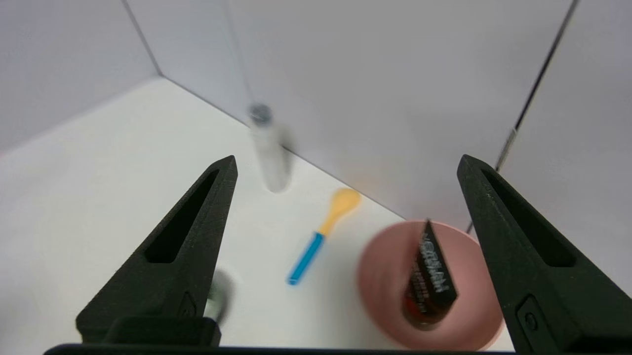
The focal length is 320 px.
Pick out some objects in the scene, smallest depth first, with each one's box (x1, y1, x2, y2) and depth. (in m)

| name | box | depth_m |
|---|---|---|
| black snack package | [403, 220, 458, 329] | 0.296 |
| pink plate | [357, 221, 504, 351] | 0.337 |
| clear bottle | [249, 104, 289, 192] | 0.471 |
| yellow and blue spoon | [287, 188, 361, 285] | 0.508 |

